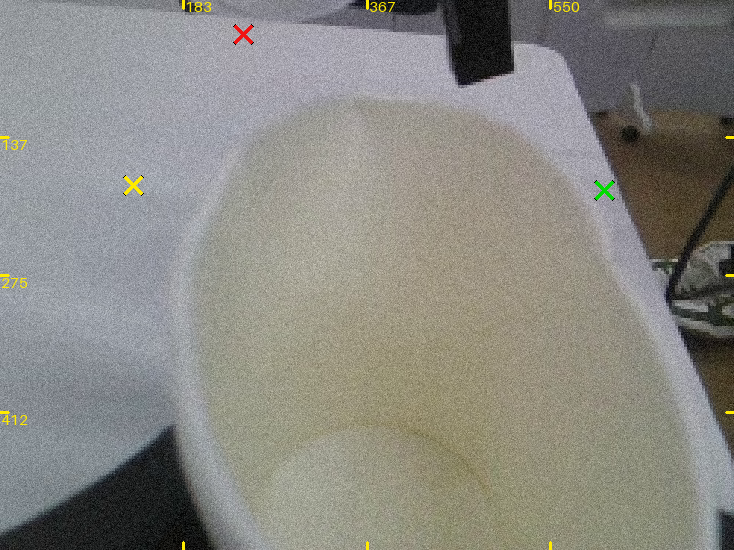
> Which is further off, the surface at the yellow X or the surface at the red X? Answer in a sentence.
Ranking the surface at the yellow X and the surface at the red X by depth, the farther comes out as the surface at the red X.
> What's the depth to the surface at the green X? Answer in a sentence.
Seen from the camera, the surface at the green X lies at a depth of 31.2cm.
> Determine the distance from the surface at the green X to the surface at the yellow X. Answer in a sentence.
As the crow flies, the surface at the green X to the surface at the yellow X is 25.3cm.
